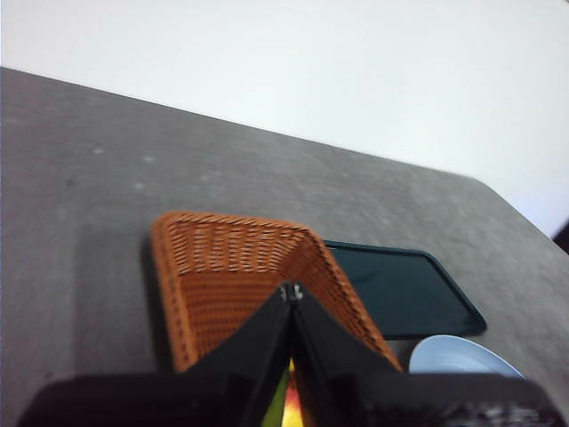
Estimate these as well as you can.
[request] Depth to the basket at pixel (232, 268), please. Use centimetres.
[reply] 45.3
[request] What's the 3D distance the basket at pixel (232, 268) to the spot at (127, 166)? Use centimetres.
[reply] 22.4
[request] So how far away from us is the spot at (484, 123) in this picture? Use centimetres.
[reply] 103.6
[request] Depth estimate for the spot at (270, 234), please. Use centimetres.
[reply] 46.6
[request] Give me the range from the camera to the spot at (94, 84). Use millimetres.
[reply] 695
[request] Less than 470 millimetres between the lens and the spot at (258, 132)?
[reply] no
